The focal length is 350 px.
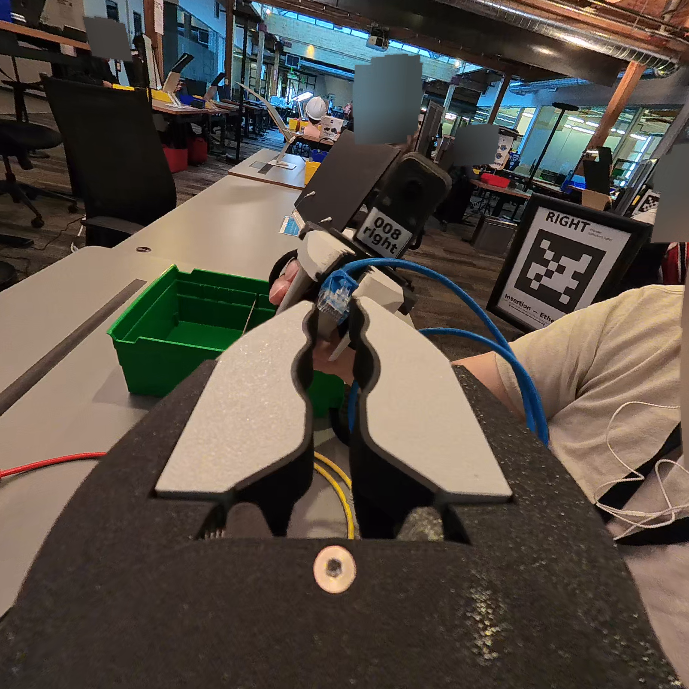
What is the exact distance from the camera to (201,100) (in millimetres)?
4504

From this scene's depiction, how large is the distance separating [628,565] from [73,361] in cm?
66.1

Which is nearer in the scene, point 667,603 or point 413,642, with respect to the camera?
point 413,642

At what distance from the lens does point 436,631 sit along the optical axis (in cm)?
4.6

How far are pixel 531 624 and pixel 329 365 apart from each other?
227 mm

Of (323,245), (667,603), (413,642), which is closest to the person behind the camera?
(413,642)

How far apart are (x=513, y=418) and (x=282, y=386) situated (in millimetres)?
55

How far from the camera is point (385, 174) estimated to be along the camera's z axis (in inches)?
29.71

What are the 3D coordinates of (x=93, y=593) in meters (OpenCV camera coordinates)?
(-0.036, 0.035, 0.051)

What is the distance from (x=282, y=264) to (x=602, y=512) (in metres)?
0.37

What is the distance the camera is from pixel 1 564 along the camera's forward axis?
0.944 feet

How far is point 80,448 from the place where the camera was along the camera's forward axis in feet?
1.25

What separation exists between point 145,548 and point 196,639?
0.059 feet

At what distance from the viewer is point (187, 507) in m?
0.06

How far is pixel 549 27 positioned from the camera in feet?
14.74

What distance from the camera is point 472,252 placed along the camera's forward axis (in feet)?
13.67

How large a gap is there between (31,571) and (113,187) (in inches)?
60.50

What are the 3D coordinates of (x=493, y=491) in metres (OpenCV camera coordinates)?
(0.027, 0.027, 0.066)

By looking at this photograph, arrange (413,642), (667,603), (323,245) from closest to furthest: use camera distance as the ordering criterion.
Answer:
(413,642) → (323,245) → (667,603)

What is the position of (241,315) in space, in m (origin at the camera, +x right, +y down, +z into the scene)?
(-0.184, -0.055, 0.609)

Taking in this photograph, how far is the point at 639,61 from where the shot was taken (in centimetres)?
473.8

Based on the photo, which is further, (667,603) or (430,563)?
(667,603)
